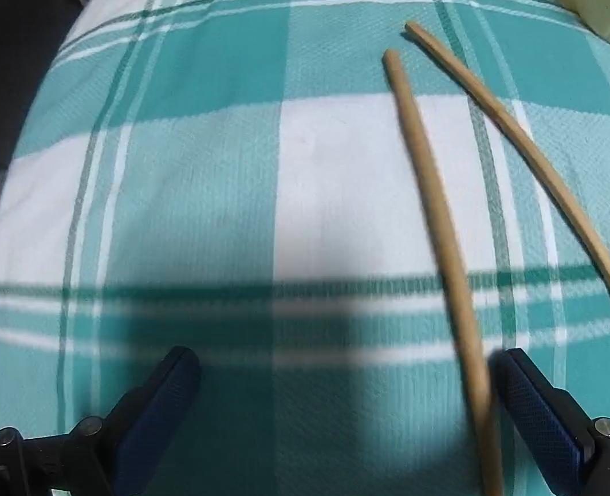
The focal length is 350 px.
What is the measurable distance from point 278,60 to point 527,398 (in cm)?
16.4

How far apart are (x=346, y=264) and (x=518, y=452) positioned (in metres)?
0.092

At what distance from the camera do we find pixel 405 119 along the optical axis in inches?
5.10

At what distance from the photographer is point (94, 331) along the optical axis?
0.403 ft

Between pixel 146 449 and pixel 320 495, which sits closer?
pixel 146 449

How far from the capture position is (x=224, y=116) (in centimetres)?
14.1

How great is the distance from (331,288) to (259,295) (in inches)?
0.96

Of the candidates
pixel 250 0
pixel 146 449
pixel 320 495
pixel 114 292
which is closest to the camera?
pixel 146 449

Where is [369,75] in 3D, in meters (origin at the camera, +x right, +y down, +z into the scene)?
(0.026, -0.075, 0.138)

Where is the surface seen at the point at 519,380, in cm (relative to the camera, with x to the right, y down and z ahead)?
(6.2, 3.9, 8.5)

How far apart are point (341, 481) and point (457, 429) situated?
0.042 m

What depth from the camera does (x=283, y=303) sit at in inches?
4.60

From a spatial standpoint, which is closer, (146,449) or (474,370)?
(146,449)

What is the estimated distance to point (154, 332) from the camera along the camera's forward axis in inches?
4.72

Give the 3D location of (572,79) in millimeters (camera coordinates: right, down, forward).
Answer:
(134, -88, 127)

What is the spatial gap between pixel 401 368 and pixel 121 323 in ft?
0.342

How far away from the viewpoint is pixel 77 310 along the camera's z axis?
0.414ft

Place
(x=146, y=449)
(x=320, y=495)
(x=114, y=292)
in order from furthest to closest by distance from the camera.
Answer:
1. (x=114, y=292)
2. (x=320, y=495)
3. (x=146, y=449)

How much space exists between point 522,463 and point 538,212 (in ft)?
0.309

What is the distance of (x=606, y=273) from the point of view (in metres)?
0.100

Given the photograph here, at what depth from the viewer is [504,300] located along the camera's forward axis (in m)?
0.107

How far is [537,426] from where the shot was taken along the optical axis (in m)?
0.071

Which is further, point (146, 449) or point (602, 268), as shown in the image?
point (602, 268)
